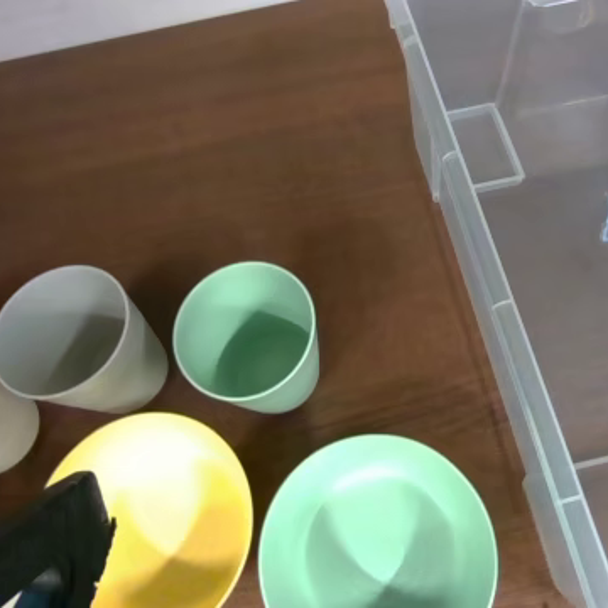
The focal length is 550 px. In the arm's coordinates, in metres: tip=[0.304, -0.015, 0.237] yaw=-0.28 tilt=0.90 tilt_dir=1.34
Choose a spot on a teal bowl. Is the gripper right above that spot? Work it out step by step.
Teal bowl: pixel (379, 541)
Going straight down, the gripper lands at: (401, 542)
Error right in the image ≈ -0.014 m
Error up in the image ≈ 0.000 m
Image right, in the arm's axes = (cos(yaw), sin(yaw)) = (cos(-0.28), sin(-0.28)) = (0.961, -0.276)
Image up, in the arm's axes = (-sin(yaw), cos(yaw)) = (0.276, 0.961)
Move = error right · image right + error up · image up = -0.014 · (0.961, -0.276) + 0.000 · (0.276, 0.961) = (-0.013, 0.004) m
Goal = tip + move = (0.304, -0.015) + (-0.013, 0.004) = (0.291, -0.011) m
Length of the move = √((-0.013)² + 0.004²) = 0.014 m
Lined up (within 0.02 m)? 0.014 < 0.02, so yes
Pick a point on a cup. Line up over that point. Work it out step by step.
Cup: pixel (247, 357)
Going straight down, the gripper lands at: (401, 542)
Error right in the image ≈ -0.101 m
Error up in the image ≈ 0.113 m
Image right, in the arm's axes = (cos(yaw), sin(yaw)) = (cos(-0.28), sin(-0.28)) = (0.961, -0.276)
Image up, in the arm's axes = (-sin(yaw), cos(yaw)) = (0.276, 0.961)
Move = error right · image right + error up · image up = -0.101 · (0.961, -0.276) + 0.113 · (0.276, 0.961) = (-0.066, 0.136) m
Goal = tip + move = (0.304, -0.015) + (-0.066, 0.136) = (0.238, 0.121) m
Length of the move = √((-0.066)² + 0.136²) = 0.151 m
Lined up before moving (within 0.02 m)? 0.151 ≥ 0.02, so no
